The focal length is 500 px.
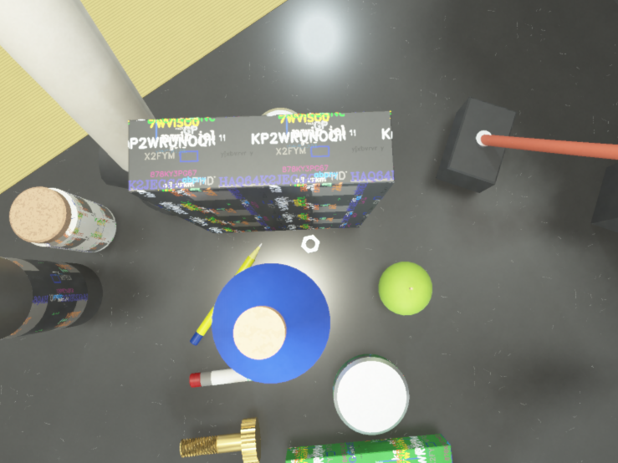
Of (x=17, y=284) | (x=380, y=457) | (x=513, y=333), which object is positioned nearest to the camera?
(x=17, y=284)

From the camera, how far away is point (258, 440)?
1.861ft

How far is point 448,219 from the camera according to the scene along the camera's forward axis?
2.000 ft

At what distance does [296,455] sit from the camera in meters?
0.554

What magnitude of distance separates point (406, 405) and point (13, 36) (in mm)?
493

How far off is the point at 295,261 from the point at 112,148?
260 mm

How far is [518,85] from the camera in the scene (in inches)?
24.64

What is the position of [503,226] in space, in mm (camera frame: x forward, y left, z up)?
(608, -239, 6)

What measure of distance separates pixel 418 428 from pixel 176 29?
132.4 centimetres

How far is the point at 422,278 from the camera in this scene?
21.69 inches

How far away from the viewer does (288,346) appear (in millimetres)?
322

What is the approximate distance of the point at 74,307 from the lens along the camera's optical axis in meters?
0.540

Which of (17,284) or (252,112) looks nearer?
(17,284)

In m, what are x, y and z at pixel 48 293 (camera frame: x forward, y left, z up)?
(0.483, 0.250, -0.060)

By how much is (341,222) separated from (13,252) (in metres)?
0.400

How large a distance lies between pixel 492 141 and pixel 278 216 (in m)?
0.250

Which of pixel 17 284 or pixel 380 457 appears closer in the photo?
pixel 17 284

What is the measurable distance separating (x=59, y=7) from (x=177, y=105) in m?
0.358

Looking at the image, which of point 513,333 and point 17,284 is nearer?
point 17,284

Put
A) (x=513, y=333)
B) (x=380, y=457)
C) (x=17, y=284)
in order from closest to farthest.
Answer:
(x=17, y=284) < (x=380, y=457) < (x=513, y=333)

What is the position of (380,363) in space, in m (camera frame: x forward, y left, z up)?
(0.559, -0.081, -0.148)

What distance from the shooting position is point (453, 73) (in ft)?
2.062

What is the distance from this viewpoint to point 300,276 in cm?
36.6
